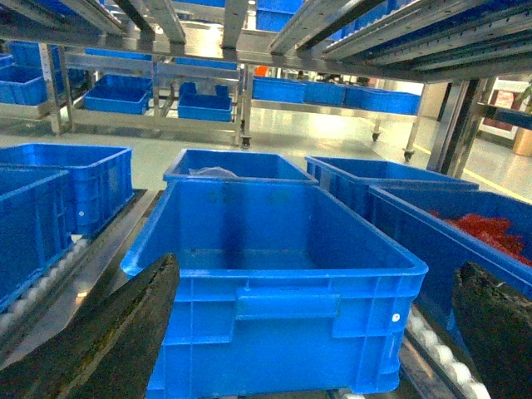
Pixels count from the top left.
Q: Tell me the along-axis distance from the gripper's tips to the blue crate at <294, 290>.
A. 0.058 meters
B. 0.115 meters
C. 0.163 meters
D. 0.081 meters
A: C
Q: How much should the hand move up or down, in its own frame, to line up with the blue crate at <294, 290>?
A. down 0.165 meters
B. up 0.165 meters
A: A
